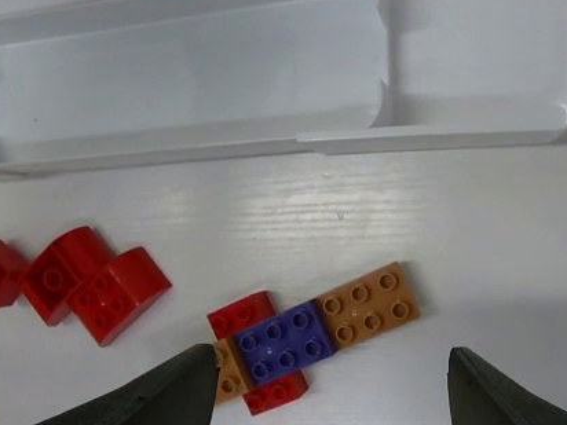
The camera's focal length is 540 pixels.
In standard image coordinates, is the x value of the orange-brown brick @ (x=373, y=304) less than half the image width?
no

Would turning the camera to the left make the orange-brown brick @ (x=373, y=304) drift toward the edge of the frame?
yes

